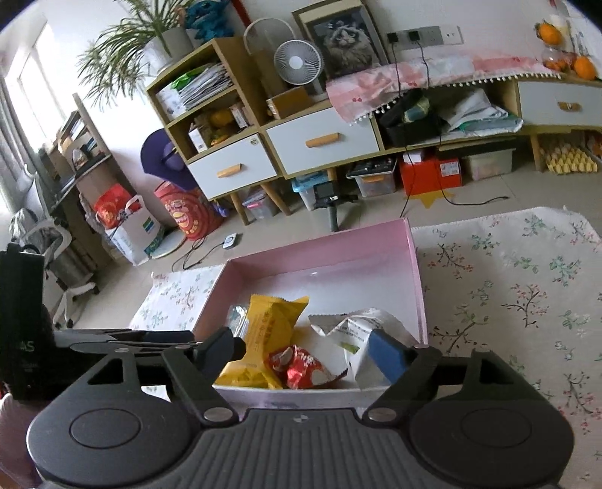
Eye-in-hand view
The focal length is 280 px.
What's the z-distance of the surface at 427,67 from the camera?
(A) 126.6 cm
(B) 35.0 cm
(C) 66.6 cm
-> (C) 66.6 cm
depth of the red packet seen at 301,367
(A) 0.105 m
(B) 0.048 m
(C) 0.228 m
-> (C) 0.228 m
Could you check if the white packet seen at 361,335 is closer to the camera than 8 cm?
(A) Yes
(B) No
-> (B) No
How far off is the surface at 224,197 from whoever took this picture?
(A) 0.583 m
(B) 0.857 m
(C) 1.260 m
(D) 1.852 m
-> (C) 1.260 m
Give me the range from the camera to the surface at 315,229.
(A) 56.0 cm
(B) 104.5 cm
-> (B) 104.5 cm
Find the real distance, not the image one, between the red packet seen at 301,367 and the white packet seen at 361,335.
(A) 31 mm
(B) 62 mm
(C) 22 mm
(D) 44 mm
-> (B) 62 mm
